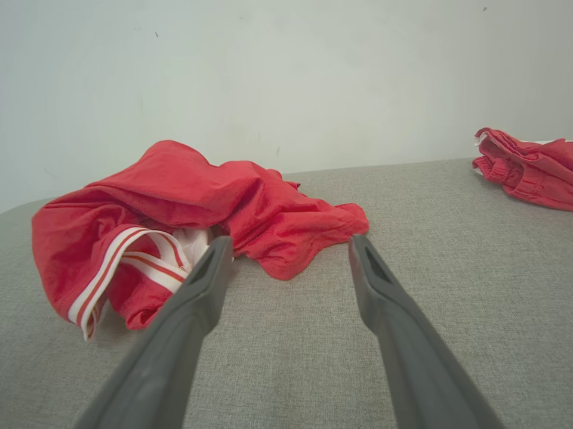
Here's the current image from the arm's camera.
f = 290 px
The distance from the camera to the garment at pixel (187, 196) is 23.3 centimeters.
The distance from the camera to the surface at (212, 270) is 9.2 centimeters.
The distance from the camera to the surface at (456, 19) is 48.3 centimeters.
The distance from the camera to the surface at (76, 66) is 61.9 centimeters.
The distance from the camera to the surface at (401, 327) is 7.0 centimeters.
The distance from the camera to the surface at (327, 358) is 18.2 centimeters.
